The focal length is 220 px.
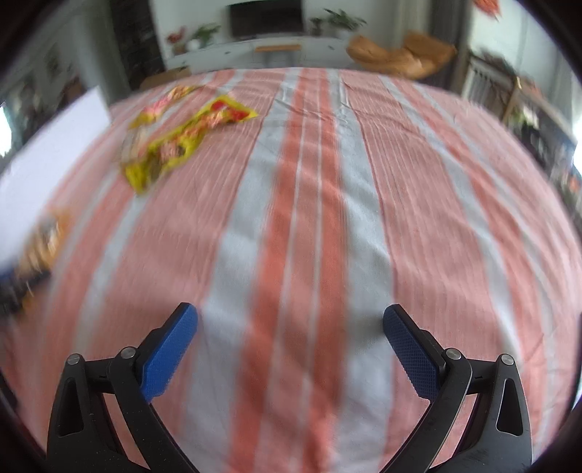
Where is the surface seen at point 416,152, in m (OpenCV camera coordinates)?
(0.141, -0.097, 0.205)

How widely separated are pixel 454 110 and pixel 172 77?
2.90 metres

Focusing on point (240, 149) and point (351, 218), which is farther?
point (240, 149)

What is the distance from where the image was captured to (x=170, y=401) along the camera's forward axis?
9.2cm

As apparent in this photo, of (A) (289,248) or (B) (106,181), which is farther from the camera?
(B) (106,181)

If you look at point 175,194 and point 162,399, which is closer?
point 162,399

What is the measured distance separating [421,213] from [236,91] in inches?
13.69

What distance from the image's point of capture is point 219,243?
0.15 meters

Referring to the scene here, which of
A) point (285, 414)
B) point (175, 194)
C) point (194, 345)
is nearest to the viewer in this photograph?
point (285, 414)

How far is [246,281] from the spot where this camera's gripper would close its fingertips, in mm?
30

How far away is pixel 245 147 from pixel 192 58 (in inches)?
119.37

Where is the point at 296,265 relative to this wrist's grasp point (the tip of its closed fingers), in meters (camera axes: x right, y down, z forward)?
(0.004, -0.021, 0.010)

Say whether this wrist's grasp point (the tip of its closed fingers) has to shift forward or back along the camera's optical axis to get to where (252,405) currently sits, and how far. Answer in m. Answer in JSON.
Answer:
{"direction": "back", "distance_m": 0.035}

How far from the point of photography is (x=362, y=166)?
191 millimetres

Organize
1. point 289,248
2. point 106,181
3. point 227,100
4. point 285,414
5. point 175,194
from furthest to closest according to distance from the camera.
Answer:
point 227,100 > point 106,181 > point 175,194 > point 289,248 > point 285,414

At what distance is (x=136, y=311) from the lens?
12.3 cm

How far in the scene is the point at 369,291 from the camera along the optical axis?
5.02 inches

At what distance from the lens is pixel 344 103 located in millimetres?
272

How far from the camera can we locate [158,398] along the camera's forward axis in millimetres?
92

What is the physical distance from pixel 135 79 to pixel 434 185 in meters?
3.86

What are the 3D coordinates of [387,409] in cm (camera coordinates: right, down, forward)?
(5.3, 9.1, 8.8)

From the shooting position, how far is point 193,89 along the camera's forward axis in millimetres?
347

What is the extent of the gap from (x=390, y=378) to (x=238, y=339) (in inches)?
3.47

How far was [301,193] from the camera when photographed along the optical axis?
0.17 metres

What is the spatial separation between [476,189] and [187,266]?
11.08 inches

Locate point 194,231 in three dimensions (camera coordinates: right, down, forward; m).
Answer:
(-0.070, -0.008, 0.158)

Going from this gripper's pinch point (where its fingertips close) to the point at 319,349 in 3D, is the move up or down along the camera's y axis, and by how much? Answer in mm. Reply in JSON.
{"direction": "down", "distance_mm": 22}
